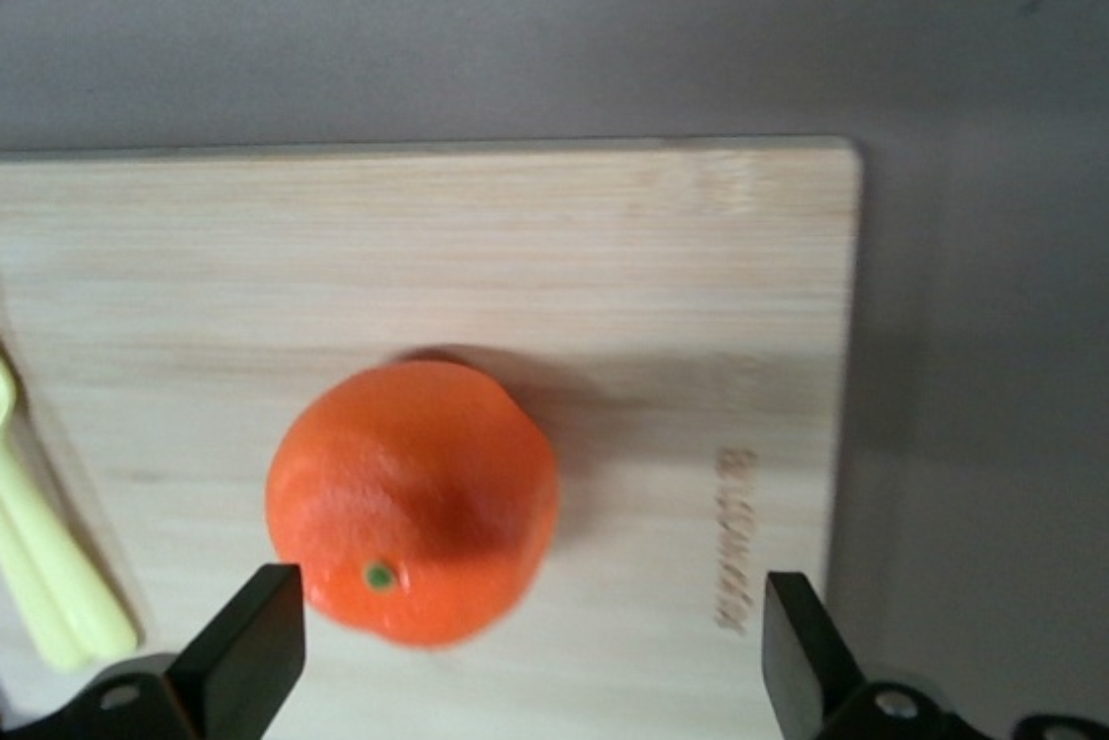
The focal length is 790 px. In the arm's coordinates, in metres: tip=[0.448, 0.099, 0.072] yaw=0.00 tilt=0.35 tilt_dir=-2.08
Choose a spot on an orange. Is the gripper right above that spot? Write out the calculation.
Orange: pixel (413, 486)
Spot straight below the gripper: (589, 440)
Error right in the picture ≈ -0.032 m
Error up in the picture ≈ 0.016 m, ignoring height (the point only appears below the landing spot because of the viewpoint)
Picture right, in the arm's axes = (cos(yaw), sin(yaw)) = (cos(0.00), sin(0.00)) = (1.000, 0.000)
Picture up, in the arm's axes = (-sin(yaw), cos(yaw)) = (0.000, 1.000)
Move = error right × picture right + error up × picture up = -0.032 × (1.000, 0.000) + 0.016 × (0.000, 1.000) = (-0.032, 0.016) m
Target = tip + move = (0.448, 0.099) + (-0.032, 0.016) = (0.416, 0.115) m
Distance to move = √((-0.032)² + 0.016²) = 0.036 m
Lined up (within 0.02 m)? 0.036 ≥ 0.02, so no
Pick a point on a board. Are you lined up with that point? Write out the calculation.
Board: pixel (651, 290)
Spot straight below the gripper: (589, 440)
Error right in the picture ≈ 0.018 m
Error up in the picture ≈ 0.048 m
Picture right, in the arm's axes = (cos(yaw), sin(yaw)) = (cos(0.00), sin(0.00)) = (1.000, 0.000)
Picture up, in the arm's axes = (-sin(yaw), cos(yaw)) = (0.000, 1.000)
Move = error right × picture right + error up × picture up = 0.018 × (1.000, 0.000) + 0.048 × (0.000, 1.000) = (0.018, 0.048) m
Target = tip + move = (0.448, 0.099) + (0.018, 0.048) = (0.466, 0.147) m
Distance to move = √(0.018² + 0.048²) = 0.051 m
Lined up (within 0.02 m)? 0.051 ≥ 0.02, so no
